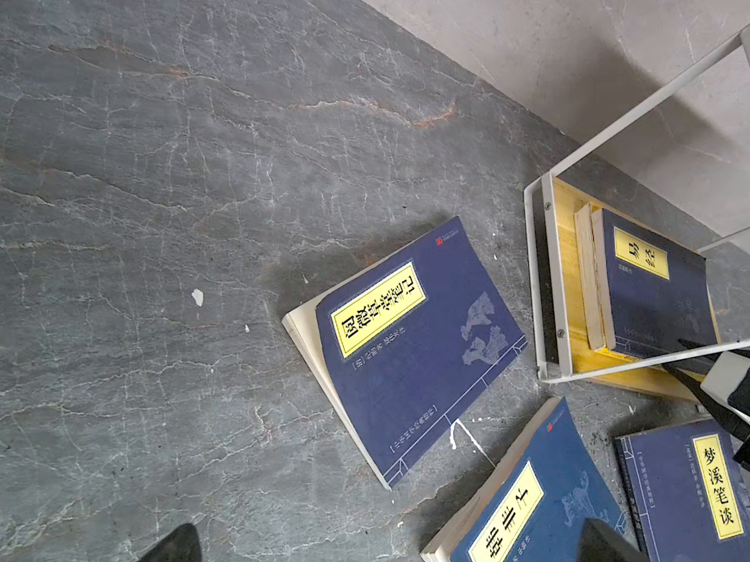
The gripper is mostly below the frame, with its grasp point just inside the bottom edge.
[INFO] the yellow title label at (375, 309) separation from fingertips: 8 in.
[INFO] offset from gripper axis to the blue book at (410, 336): 1 in right / 2 in down.
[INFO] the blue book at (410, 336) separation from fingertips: 8 in.
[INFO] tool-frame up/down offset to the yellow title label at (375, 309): 1 in down.
